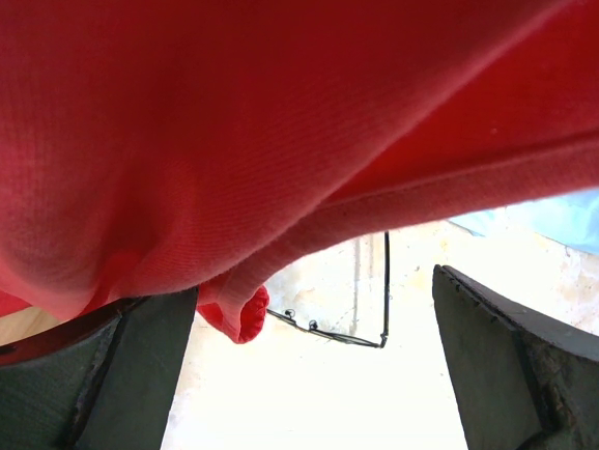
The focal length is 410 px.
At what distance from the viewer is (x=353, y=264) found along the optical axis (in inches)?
14.68

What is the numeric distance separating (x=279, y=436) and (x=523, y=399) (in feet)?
0.944

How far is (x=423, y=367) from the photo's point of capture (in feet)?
1.222

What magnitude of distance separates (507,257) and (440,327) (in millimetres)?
329

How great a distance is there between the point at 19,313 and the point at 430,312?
0.337 meters

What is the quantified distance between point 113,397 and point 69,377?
1.8 cm

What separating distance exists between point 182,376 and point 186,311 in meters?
0.206

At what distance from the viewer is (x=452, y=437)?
1.206ft

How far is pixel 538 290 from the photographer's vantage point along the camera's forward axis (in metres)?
0.423

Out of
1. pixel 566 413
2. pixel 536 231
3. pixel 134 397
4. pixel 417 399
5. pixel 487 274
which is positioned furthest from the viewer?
pixel 536 231

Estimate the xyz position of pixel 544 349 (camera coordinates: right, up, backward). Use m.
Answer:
(0.047, -0.024, -0.075)

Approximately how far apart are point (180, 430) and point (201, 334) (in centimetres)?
7.3

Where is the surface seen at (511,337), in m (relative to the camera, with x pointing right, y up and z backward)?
(0.047, -0.025, -0.087)

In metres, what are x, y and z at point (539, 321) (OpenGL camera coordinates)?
(0.055, -0.022, -0.091)

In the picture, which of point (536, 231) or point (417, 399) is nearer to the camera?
point (417, 399)

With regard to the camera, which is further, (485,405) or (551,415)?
(485,405)

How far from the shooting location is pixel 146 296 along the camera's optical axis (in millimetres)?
110

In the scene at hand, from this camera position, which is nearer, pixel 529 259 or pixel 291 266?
pixel 291 266

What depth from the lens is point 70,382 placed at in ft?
0.248

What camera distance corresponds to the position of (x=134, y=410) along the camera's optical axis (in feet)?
0.331

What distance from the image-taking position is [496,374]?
0.095m

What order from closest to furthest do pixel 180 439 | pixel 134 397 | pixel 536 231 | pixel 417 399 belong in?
pixel 134 397, pixel 180 439, pixel 417 399, pixel 536 231

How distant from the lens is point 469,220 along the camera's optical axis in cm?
41.2
